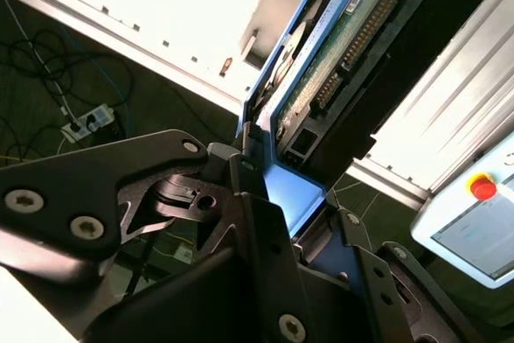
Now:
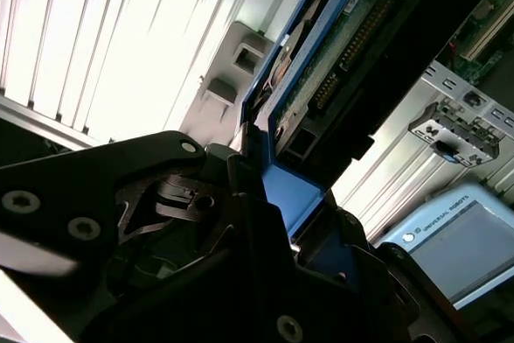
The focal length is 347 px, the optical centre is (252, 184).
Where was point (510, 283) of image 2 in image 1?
out of view
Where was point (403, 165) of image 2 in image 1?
[509, 70]
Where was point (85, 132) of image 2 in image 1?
[135, 29]
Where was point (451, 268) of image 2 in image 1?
out of view
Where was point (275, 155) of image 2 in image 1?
moved
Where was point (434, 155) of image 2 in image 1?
out of view
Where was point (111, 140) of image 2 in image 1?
[166, 40]
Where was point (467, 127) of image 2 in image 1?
out of view
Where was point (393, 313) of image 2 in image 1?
on the gripper
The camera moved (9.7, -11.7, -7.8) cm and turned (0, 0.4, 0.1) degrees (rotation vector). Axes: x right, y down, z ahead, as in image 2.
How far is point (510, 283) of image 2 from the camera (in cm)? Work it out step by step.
In image 1: out of view, so can't triangulate
Depth by eye ≈ 173.7 cm
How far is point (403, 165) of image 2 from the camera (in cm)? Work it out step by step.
In image 1: (509, 70)
Lens distortion: small
Without the rotation = (509, 70) rotated by (0, -0.4, -0.1) degrees = (505, 70)
Disparity in x = 505 - 403 = 102 px
Pixels from centre = 505 - 252 = 253 px
Depth = (focal length × move right - pixels from centre × move ahead) / disparity = (347 × 9.7 - 253 × (-7.8)) / 102 = (3365.9 - (-1973.4)) / 102 = 5339.3 / 102 = 52.3 cm
